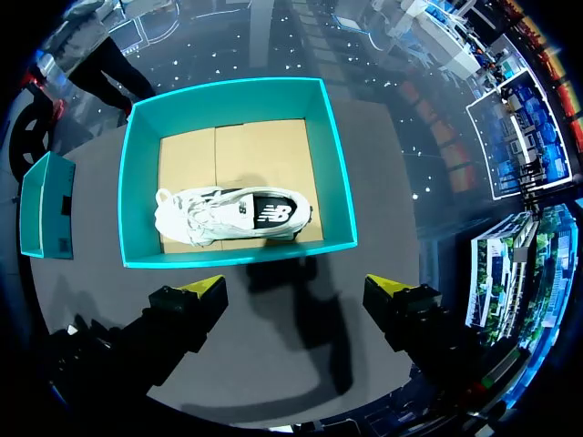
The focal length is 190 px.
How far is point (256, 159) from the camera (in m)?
0.398
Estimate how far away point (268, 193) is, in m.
0.312
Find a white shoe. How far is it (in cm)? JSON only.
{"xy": [233, 213], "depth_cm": 28.2}
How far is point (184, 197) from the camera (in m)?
0.307
